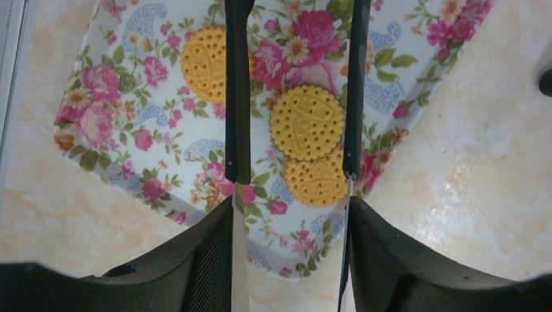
Query: I'd like the distance from the camera to the round yellow biscuit seen at (307, 122). No need to be exact. Say it as you would aloud.
Result: Twenty-two centimetres
Query: Could you estimate how far the floral mat seen at (130, 111) is from the camera? No need to be exact. Say it as you would aloud.
Result: Twenty-five centimetres
Query: Compare the spot at pixel (18, 167) with the spot at pixel (545, 163): which one is closer to the camera?
Result: The spot at pixel (545, 163)
Query: Which is farther away in this picture, the spot at pixel (30, 37) or the spot at pixel (306, 34)?
Result: The spot at pixel (30, 37)
Query: Work out how far the spot at pixel (378, 146) is from the camera's viewpoint. No need to be exact. Say it as you would aloud.
Result: Twenty-three centimetres
